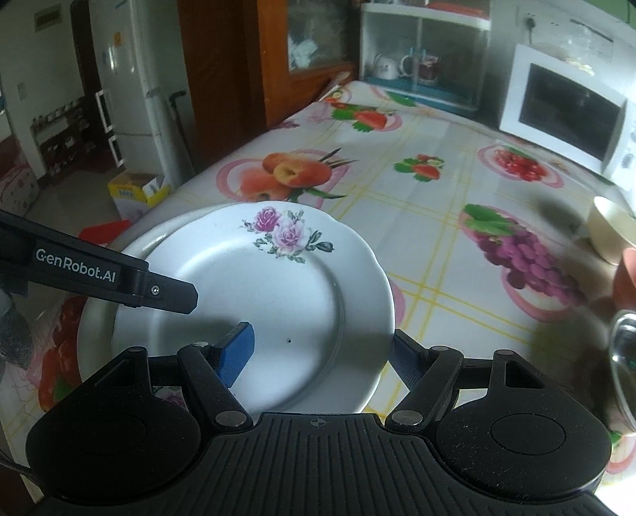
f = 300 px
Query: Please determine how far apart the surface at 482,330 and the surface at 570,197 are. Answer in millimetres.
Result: about 378 millimetres
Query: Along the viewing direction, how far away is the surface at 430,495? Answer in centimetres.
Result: about 3.6 centimetres
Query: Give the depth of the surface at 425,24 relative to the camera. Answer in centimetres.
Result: about 56.7 centimetres
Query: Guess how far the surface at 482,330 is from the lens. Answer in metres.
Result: about 0.212 metres
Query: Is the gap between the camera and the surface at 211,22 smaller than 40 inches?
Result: yes
